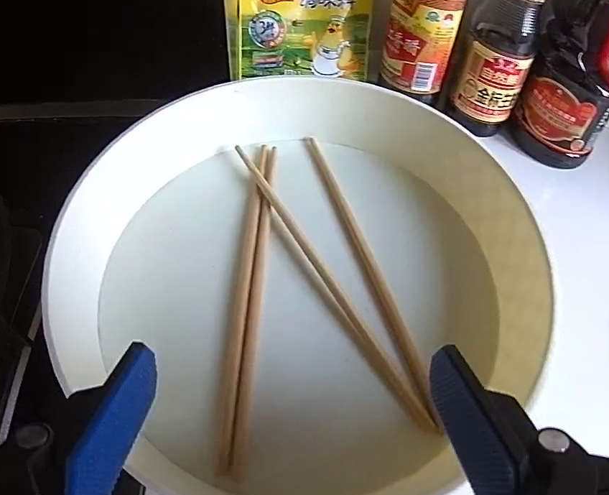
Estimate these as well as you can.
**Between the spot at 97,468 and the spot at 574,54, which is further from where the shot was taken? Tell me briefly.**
The more distant is the spot at 574,54.

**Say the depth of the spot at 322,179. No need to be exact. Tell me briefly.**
It's about 33 cm away.

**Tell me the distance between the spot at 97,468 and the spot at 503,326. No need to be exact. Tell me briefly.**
I get 26 cm.

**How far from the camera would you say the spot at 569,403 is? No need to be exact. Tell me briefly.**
Roughly 26 cm from the viewpoint.

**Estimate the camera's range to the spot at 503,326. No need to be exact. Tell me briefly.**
I'd estimate 26 cm.

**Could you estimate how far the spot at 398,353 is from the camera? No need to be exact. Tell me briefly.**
The spot at 398,353 sits about 26 cm away.

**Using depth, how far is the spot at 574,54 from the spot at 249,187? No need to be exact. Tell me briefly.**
30 cm or so.

